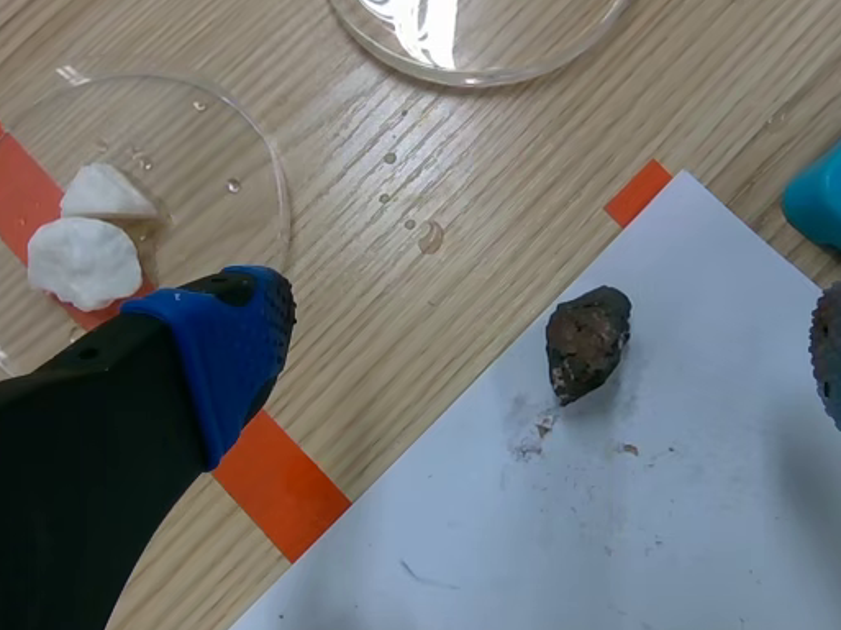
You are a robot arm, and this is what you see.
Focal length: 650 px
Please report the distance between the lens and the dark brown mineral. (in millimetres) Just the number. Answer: 140
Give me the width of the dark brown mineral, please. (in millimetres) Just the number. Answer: 17
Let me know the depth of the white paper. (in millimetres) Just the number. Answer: 151
